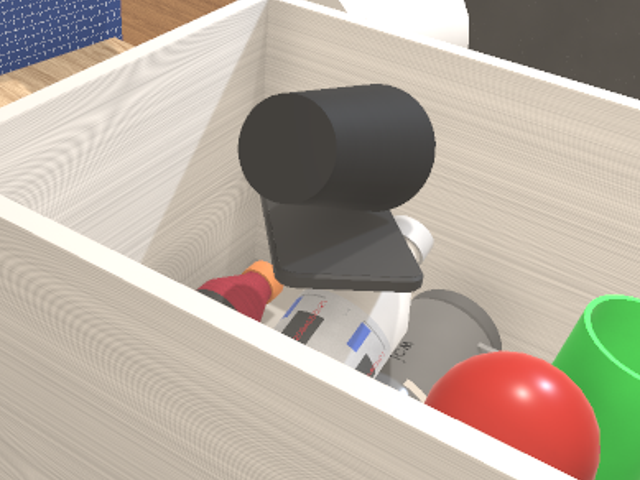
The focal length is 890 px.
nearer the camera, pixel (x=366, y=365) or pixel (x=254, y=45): Pixel (x=366, y=365).
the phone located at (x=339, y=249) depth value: 46 cm.
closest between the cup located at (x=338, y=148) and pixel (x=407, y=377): The cup located at (x=338, y=148).
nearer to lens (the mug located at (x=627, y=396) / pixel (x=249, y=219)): The mug located at (x=627, y=396).
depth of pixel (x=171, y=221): 60 cm.
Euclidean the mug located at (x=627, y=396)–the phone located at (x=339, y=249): 15 cm.
